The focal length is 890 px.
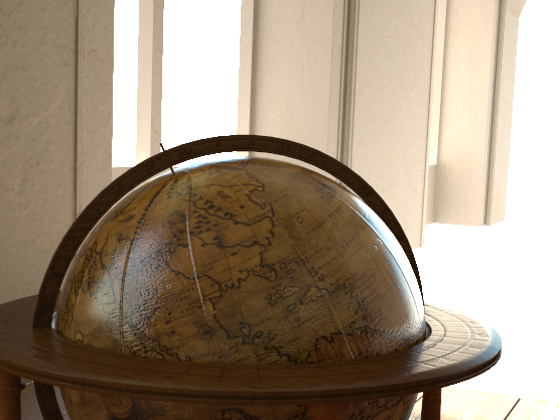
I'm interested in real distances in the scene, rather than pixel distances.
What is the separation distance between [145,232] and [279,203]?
0.96 ft

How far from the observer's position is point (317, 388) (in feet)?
5.38

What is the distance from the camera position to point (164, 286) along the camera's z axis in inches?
73.1

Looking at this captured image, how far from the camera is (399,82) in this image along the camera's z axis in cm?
1146

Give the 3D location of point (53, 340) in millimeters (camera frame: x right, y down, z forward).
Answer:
(-480, 281, 1943)

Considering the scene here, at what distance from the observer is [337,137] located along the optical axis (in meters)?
9.92

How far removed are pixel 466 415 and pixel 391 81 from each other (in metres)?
6.99

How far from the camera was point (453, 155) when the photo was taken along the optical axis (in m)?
17.0

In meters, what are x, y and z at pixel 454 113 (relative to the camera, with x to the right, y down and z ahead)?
(3.35, -1.85, 16.98)

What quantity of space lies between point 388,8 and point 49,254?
6.54m

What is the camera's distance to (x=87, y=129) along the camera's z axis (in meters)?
5.93

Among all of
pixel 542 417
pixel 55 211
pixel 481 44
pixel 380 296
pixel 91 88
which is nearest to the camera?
pixel 380 296

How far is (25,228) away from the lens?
5352mm

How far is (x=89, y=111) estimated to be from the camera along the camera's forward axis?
235 inches

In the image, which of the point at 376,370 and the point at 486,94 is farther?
the point at 486,94

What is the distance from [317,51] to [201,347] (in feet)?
26.6

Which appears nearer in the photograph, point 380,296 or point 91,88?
point 380,296

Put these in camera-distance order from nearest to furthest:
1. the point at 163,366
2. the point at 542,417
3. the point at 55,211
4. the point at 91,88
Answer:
the point at 163,366 → the point at 542,417 → the point at 55,211 → the point at 91,88

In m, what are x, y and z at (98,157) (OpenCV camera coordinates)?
(-1.19, -0.34, 6.07)

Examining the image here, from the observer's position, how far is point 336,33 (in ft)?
31.8

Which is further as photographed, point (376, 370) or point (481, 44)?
point (481, 44)

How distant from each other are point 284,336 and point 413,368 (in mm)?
271

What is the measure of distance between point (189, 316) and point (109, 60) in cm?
456
